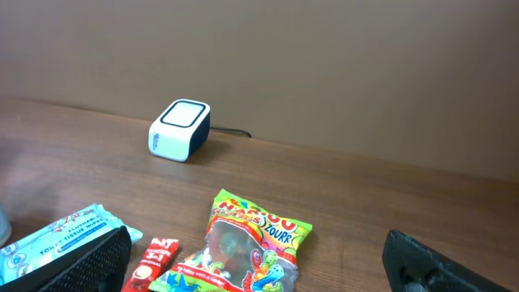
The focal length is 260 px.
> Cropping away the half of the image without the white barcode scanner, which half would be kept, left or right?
left
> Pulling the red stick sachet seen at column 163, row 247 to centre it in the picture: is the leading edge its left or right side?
right
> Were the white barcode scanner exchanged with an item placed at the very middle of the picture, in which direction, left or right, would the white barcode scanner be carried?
right
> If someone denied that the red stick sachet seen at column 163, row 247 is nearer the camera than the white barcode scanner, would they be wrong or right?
wrong
